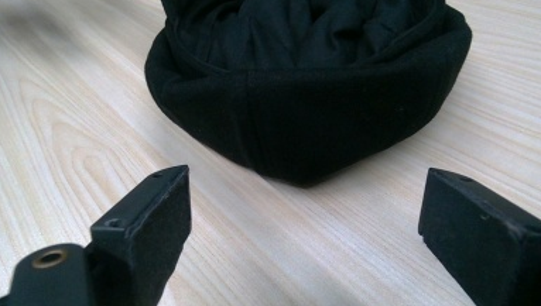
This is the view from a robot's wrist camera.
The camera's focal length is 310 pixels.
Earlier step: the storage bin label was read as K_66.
### Depth-wise, which is further back, point (466,131) or point (404,110)? Reply in plain English.
Of point (466,131) and point (404,110), the more distant from the viewpoint is point (466,131).

### Work out which of point (383,103) and point (441,239) is closer to the camera. Reply in plain English.
Between point (383,103) and point (441,239), the one that comes first in depth is point (441,239).

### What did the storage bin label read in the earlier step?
The storage bin label read K_66.

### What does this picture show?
A dark fabric item that looks like an upturned hat rests on a light wood-grain surface, with black gripper fingers at the lower edges of the view.

### distance from camera to point (157,227)? Use cm. Reply in plain English.
Measured from the camera, point (157,227) is 7.4 cm away.

### Which is further off, point (115,71) or the hat at (308,81)? Reply in plain English.
Of point (115,71) and the hat at (308,81), the one farther from the camera is point (115,71).

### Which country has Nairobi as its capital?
Kenya

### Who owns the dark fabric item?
I can't tell who owns it from the photo.

